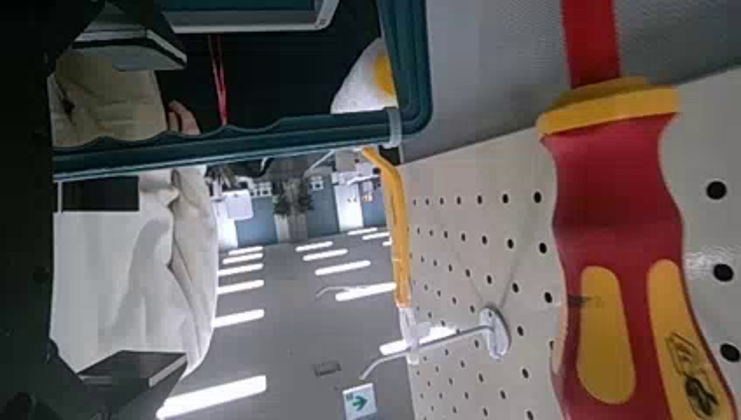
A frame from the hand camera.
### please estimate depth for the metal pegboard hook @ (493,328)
Roughly 27.1 centimetres from the viewpoint.

